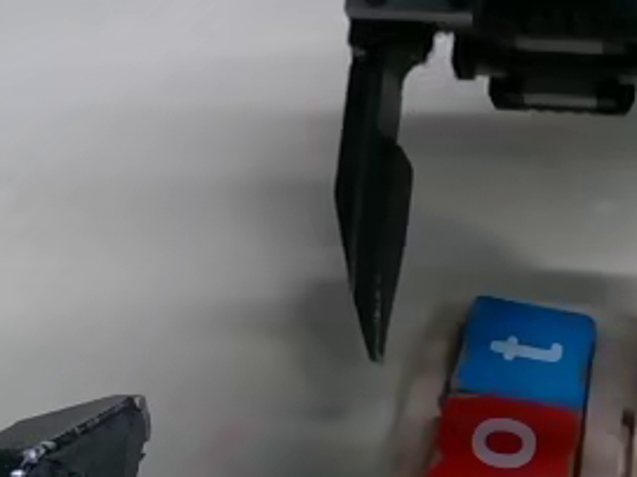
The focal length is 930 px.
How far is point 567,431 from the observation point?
209 millimetres

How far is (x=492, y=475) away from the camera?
201 millimetres

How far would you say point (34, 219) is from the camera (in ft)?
0.958

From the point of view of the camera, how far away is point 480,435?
0.209 m

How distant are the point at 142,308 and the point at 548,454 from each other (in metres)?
0.118

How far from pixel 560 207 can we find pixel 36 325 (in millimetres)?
154

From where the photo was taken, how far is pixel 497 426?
211mm

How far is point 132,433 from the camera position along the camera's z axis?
0.097 meters

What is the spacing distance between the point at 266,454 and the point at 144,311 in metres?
0.062

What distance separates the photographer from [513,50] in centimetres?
20.8

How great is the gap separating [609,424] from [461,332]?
0.151ft

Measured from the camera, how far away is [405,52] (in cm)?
21.8

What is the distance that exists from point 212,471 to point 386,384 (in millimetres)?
48

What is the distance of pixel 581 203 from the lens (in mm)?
279

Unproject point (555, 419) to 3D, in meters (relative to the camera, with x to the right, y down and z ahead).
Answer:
(0.056, 0.042, 0.212)

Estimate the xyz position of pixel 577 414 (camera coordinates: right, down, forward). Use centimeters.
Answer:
(6.1, 4.1, 21.3)

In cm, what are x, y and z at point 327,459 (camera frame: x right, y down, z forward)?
(0.2, 5.2, 21.5)

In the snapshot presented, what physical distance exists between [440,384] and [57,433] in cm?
15.8
